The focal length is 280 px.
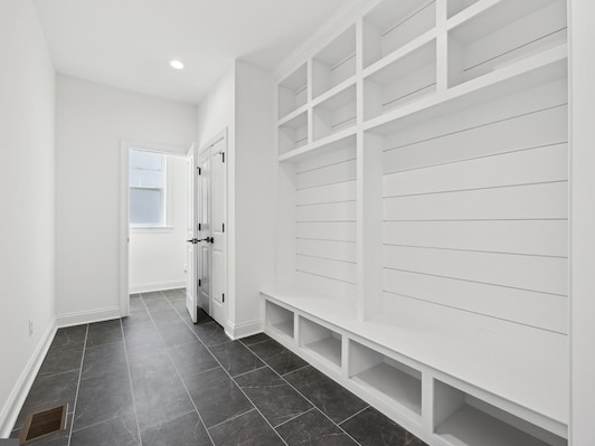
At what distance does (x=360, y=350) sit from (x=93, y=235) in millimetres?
3322

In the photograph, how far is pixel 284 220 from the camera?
3103 mm

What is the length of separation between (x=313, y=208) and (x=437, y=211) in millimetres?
1297

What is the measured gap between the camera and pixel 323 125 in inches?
104

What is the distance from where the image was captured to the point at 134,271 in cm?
480

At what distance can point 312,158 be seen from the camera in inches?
114

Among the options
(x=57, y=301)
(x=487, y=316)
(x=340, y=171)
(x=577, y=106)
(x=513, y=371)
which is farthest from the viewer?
(x=57, y=301)

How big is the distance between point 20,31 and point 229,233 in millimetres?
2098

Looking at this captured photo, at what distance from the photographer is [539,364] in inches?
53.0

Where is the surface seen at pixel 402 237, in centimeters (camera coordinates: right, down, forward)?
(77, 11, 207)

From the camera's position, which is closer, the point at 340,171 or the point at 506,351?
the point at 506,351

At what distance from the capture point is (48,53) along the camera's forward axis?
2.85m

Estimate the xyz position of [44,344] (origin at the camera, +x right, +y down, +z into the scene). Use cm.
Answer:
(-231, 111, 259)

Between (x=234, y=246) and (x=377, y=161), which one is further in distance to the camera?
(x=234, y=246)

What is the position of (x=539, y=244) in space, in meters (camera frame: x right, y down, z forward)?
(1.23, 0.11, 1.42)

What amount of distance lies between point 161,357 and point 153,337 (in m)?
0.53

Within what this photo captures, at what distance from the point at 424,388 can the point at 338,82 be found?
2497 mm

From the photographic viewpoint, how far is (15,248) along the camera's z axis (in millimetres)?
1865

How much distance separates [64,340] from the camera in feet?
9.38

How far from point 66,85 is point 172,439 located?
3.86 m

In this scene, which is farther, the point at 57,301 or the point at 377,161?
the point at 57,301

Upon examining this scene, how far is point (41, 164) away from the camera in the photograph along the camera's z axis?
260 cm

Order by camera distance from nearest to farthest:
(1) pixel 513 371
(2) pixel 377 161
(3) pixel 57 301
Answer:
(1) pixel 513 371, (2) pixel 377 161, (3) pixel 57 301
